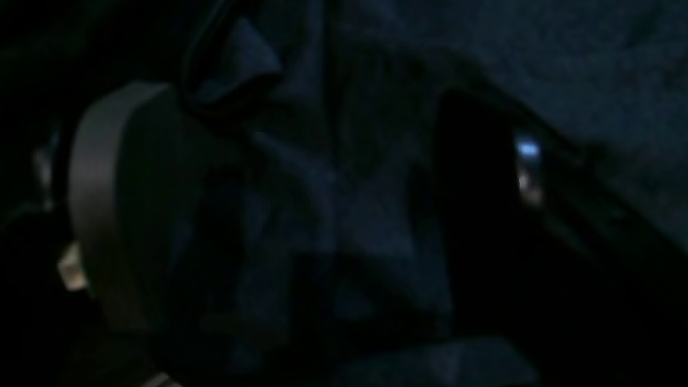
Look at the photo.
Question: is the camera less than 0.09 m away from the surface at <361, 379>
Answer: no

Question: Could you tell me how far apart the surface at <361, 379> and the surface at <207, 88> really are? Answer in a sentence.
Answer: The Euclidean distance from the surface at <361, 379> to the surface at <207, 88> measures 0.102 m.

Question: What's the depth of the surface at <684, 52> in this frame? Answer in a sentence.
Answer: Relative to the camera, the surface at <684, 52> sits at a depth of 0.157 m.

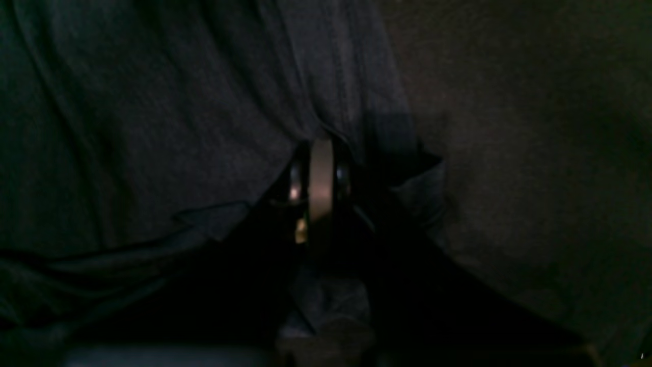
Question: is the camera less than 0.2 m away from the surface at <587, 72>
Answer: yes

Question: Could you tell me how far apart the surface at <587, 72> and the surface at <578, 262> really are? Answer in a sentence.
Answer: The Euclidean distance from the surface at <587, 72> to the surface at <578, 262> measures 0.088 m.

Question: What's the depth of the surface at <50, 192> in this frame? Answer in a sentence.
Answer: Relative to the camera, the surface at <50, 192> sits at a depth of 0.141 m.

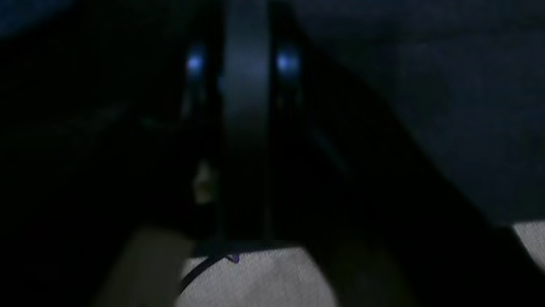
Question: is the camera less than 0.2 m away from the surface at <233, 115>
Answer: yes

Question: Could you tell me how far apart the surface at <417, 302> and the surface at <323, 134> really are? Answer in a sentence.
Answer: The Euclidean distance from the surface at <417, 302> to the surface at <323, 134> measures 0.027 m.

Question: What's the depth of the surface at <323, 134> in this frame? Answer in a sentence.
Answer: Relative to the camera, the surface at <323, 134> sits at a depth of 0.076 m.

